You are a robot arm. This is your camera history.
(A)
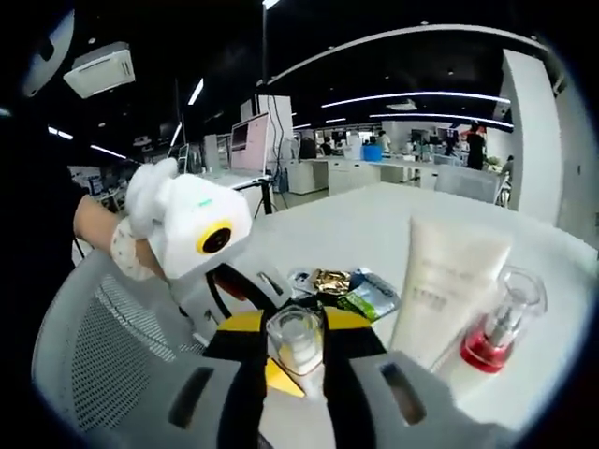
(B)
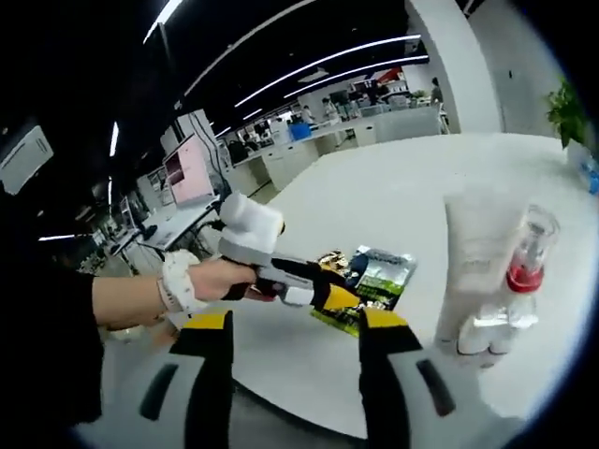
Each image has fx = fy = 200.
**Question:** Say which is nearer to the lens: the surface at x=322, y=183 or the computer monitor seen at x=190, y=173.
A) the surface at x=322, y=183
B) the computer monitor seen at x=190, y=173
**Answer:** B)

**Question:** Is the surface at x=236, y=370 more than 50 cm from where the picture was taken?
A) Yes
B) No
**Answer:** B)

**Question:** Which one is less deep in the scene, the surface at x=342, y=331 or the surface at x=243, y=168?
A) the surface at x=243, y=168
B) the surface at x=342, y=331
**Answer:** B)

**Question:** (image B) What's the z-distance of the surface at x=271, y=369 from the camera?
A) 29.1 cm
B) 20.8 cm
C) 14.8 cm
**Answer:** B)

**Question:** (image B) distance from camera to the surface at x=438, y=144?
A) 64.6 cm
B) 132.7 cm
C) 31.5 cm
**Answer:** A)

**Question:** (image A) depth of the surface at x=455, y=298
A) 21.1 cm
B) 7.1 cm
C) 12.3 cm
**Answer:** B)

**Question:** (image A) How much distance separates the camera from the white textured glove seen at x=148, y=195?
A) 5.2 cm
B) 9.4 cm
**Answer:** B)

